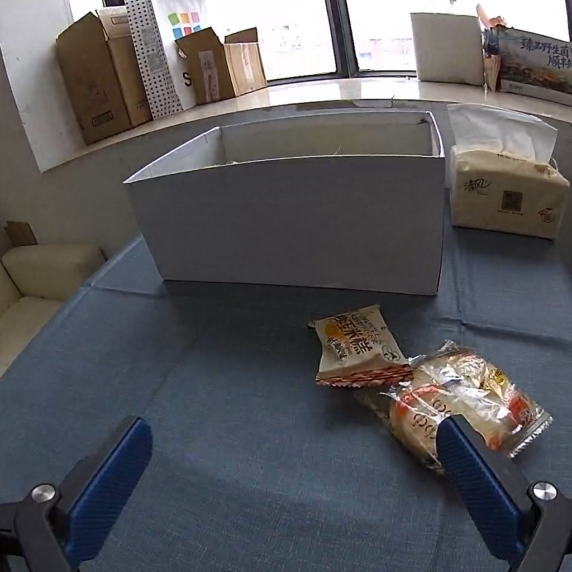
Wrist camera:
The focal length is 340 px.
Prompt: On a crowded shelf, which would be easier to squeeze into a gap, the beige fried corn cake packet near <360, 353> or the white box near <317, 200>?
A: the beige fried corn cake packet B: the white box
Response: A

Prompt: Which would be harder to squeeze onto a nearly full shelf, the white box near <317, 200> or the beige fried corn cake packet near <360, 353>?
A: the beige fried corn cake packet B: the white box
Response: B

